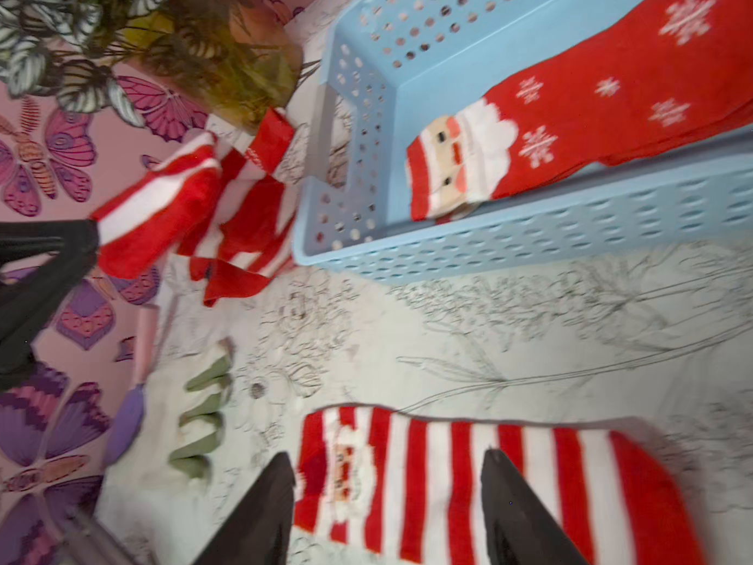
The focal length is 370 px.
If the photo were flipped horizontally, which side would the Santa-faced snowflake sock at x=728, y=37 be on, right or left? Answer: left
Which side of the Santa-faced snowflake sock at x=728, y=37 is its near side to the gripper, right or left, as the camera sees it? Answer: left
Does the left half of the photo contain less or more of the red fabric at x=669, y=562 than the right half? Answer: less
